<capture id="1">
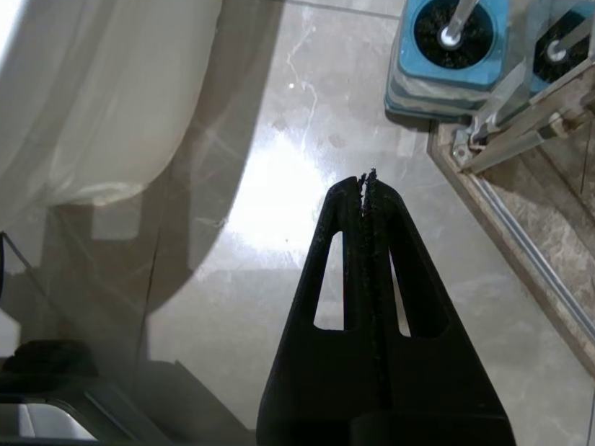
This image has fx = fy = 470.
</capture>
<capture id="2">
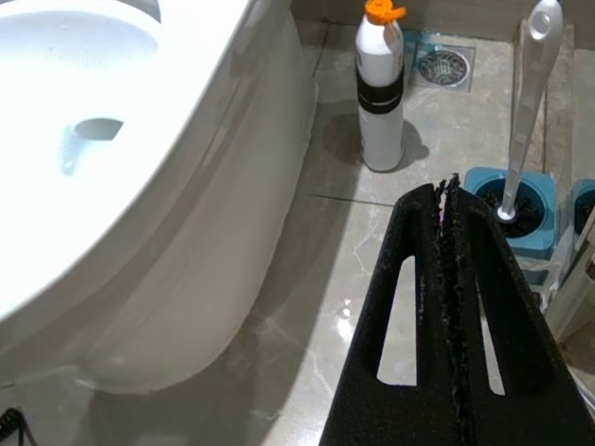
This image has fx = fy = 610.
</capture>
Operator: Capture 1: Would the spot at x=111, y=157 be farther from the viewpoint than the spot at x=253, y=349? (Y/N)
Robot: N.
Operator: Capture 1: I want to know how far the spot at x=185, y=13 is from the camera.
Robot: Approx. 53.6 cm.
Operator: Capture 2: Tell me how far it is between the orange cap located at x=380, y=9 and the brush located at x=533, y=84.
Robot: Approx. 28.0 cm.
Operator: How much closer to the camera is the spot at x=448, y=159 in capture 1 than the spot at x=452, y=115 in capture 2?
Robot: 36.1 cm.
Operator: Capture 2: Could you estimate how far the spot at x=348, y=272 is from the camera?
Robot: Approx. 81.5 cm.
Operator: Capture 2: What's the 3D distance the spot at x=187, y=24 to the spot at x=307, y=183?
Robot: Approx. 43.2 cm.
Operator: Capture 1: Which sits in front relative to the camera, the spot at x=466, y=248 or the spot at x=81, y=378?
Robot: The spot at x=81, y=378.
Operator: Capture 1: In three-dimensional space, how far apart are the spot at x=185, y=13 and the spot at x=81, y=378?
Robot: Approx. 40.6 cm.
